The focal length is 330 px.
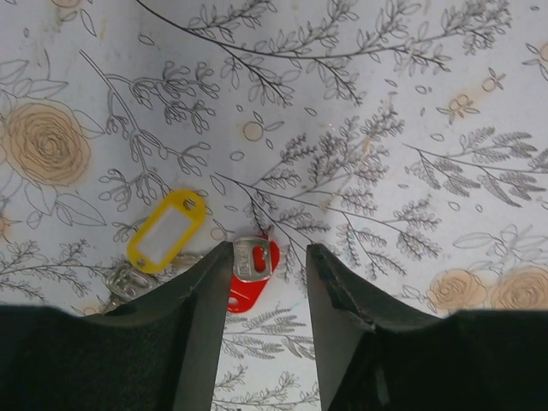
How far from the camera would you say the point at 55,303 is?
182 millimetres

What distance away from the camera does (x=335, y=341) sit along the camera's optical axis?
0.263 feet

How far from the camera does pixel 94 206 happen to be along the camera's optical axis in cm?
16.4

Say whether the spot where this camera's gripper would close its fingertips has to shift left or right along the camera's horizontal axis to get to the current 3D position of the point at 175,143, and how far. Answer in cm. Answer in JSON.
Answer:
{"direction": "left", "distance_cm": 4.3}

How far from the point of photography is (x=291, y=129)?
6.03 inches

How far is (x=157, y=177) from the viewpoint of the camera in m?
0.159

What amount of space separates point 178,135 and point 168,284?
81 mm

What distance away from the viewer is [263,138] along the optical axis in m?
0.154

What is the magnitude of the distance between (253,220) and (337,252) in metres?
0.047

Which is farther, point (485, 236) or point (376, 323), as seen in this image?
point (485, 236)

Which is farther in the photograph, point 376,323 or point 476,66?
point 476,66

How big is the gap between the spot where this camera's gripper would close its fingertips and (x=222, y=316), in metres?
0.038

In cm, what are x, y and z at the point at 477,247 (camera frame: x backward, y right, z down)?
(-17.5, 10.7, 1.9)

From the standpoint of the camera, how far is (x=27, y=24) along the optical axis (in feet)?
0.449

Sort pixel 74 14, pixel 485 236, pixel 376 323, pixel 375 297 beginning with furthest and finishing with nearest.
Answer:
pixel 485 236 > pixel 74 14 > pixel 375 297 > pixel 376 323

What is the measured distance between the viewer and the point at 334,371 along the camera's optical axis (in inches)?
3.21

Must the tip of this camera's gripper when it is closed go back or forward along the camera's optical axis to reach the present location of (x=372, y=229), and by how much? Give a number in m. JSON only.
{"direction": "forward", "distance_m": 0.021}

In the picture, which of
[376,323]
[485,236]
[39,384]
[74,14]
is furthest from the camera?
[485,236]

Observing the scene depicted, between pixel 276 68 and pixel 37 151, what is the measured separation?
11.8 cm

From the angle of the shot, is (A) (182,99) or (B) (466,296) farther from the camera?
(B) (466,296)

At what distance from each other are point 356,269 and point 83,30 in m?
0.168

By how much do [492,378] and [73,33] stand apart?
17.5 cm

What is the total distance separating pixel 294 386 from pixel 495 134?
0.585 ft

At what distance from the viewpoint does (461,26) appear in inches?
5.51

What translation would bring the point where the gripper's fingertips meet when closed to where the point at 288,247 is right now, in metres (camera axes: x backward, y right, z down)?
(-0.023, 0.010, 0.000)

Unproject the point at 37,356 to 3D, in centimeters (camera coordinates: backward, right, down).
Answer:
(-3.2, -2.4, 1.4)

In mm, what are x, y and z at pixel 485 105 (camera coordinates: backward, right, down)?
(-151, 96, -48)
